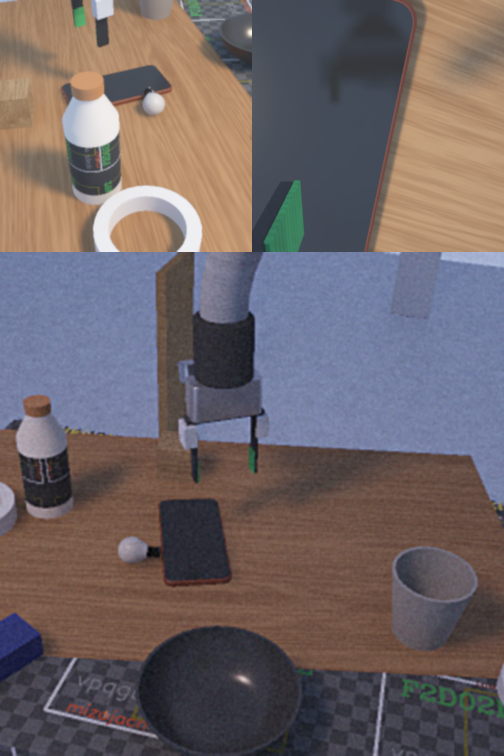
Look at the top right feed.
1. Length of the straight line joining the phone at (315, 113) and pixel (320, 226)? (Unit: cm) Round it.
~6 centimetres.
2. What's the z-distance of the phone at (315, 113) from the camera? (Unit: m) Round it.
~0.17 metres.
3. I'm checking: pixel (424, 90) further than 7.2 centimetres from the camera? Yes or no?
Yes.
